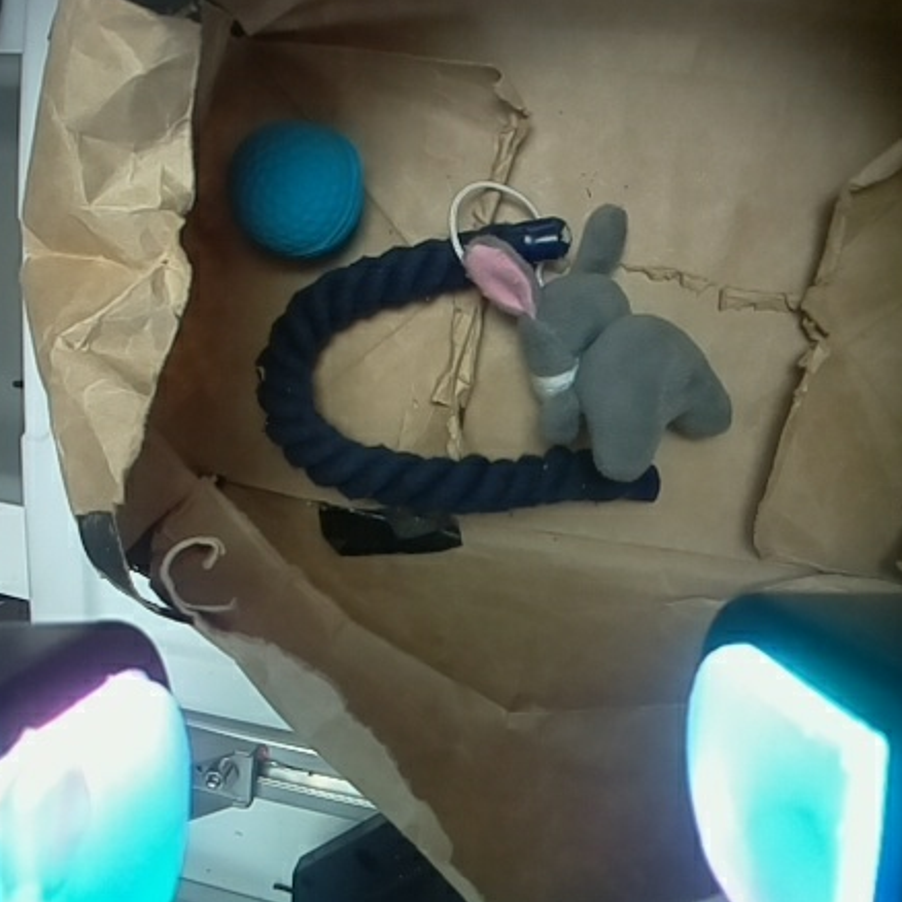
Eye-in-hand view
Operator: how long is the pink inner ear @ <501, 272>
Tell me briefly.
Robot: Around 2.6 centimeters long.
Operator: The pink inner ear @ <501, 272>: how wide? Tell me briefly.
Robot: About 1.5 centimeters, judging by the image.
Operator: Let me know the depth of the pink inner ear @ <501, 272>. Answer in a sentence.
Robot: It's about 19.1 centimeters away.
